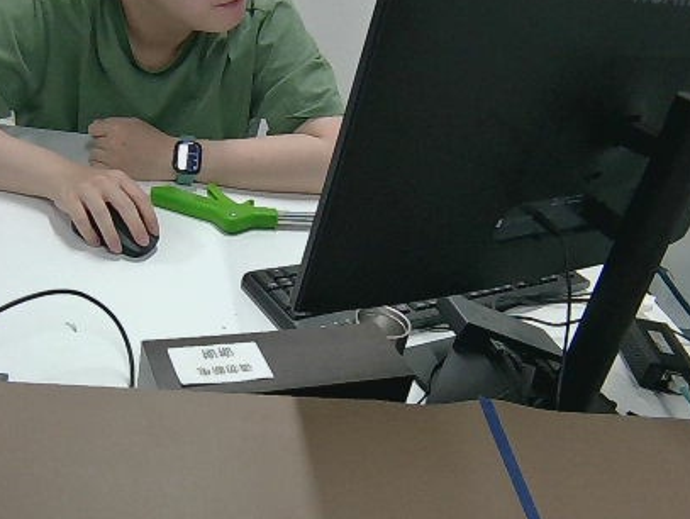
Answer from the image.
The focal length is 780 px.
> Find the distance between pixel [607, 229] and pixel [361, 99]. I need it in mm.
Estimated: 323 millimeters.
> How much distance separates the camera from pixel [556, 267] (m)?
The camera is 0.759 meters from pixel [556, 267].
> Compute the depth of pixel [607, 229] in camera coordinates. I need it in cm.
Roughly 73.7 centimeters.
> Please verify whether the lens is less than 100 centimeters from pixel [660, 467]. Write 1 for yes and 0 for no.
1
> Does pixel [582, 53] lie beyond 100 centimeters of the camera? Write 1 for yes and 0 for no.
0
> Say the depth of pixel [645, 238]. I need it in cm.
65.2 centimeters from the camera.
